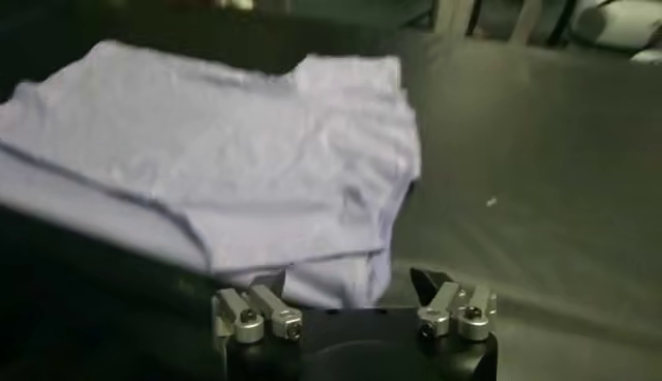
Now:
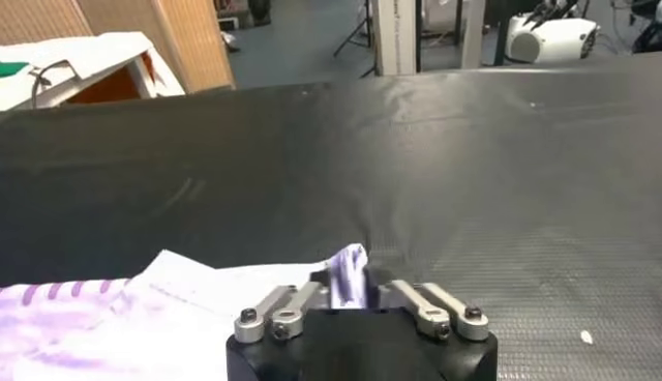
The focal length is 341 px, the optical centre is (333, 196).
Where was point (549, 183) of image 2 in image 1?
[510, 143]
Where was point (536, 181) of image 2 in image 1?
[502, 140]
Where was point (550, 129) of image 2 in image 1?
[530, 110]
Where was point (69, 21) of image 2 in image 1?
out of view
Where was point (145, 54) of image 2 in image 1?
out of view
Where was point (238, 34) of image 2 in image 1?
out of view
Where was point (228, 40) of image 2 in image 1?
out of view
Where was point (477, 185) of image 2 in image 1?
[465, 135]
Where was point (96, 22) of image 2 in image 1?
out of view
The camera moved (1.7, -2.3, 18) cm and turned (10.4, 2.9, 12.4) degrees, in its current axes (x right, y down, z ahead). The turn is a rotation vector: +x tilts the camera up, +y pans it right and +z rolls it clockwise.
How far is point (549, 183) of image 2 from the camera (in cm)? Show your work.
Same point in image 1: (510, 143)
Lens distortion: small
Without the rotation = (510, 143) rotated by (-10.4, -2.9, -12.4) degrees = (477, 172)
Disparity in x = 477 − 549 = -72 px
Pixels from centre = 477 − 333 = 144 px
Depth = (focal length × move right − pixels from centre × move ahead) / disparity = (341 × 1.7 − 144 × 18) / (-72) = (579.7 − 2592) / (-72) = -2012.3 / (-72) = 27.9 cm
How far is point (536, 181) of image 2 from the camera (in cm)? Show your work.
Same point in image 1: (502, 140)
Lens distortion: small
Without the rotation = (502, 140) rotated by (-10.4, -2.9, -12.4) degrees = (469, 171)
Disparity in x = 469 − 536 = -67 px
Pixels from centre = 469 − 333 = 136 px
Depth = (focal length × move right − pixels from centre × move ahead) / disparity = (341 × 1.7 − 136 × 18) / (-67) = (579.7 − 2448) / (-67) = -1868.3 / (-67) = 27.9 cm
